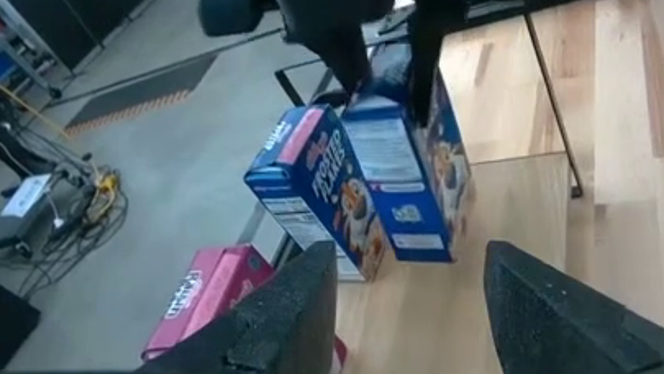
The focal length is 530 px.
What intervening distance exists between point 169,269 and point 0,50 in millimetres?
3955

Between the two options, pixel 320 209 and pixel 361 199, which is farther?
pixel 361 199

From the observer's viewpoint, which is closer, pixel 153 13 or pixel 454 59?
pixel 454 59

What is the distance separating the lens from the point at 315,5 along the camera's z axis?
21.7 cm

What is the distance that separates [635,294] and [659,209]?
75 mm

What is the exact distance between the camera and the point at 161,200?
2.747 meters

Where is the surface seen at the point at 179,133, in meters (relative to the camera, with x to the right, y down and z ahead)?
(-0.902, -0.319, 3.213)

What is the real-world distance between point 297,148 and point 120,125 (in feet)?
12.323

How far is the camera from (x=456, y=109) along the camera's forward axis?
22.89 inches

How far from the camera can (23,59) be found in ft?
16.945

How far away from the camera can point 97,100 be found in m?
4.451

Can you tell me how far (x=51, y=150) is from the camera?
3681mm

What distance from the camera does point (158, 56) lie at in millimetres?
4542

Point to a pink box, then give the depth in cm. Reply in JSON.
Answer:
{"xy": [210, 301], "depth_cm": 28.7}

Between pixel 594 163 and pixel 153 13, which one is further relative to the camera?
pixel 153 13

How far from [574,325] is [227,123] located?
3.010 meters

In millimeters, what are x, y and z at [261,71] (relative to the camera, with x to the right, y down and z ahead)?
(-429, -714, 3287)

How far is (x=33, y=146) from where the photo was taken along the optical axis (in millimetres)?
3843
